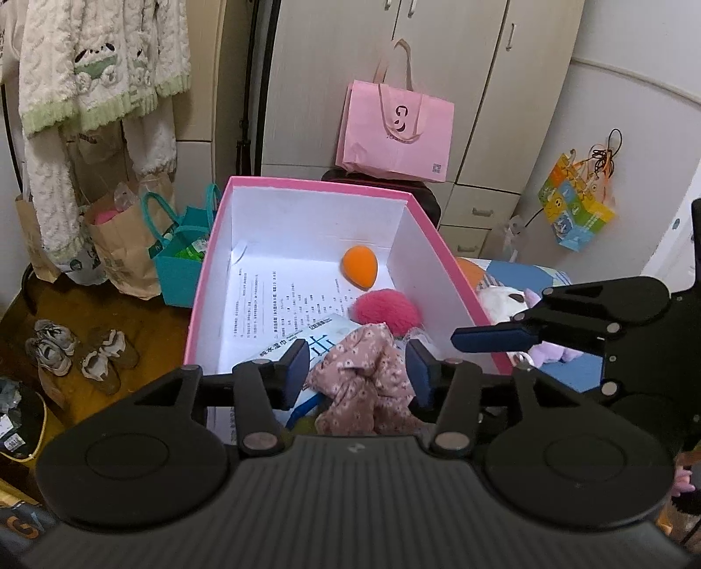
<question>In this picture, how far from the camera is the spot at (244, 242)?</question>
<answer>36.4 centimetres.</answer>
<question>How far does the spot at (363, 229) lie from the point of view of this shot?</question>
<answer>38.2 centimetres.</answer>
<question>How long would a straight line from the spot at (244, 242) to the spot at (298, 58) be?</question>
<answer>69.0 centimetres.</answer>
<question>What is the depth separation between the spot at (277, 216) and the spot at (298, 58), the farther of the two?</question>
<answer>41.7 centimetres.</answer>
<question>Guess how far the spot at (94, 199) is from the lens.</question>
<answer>91.7 centimetres.</answer>
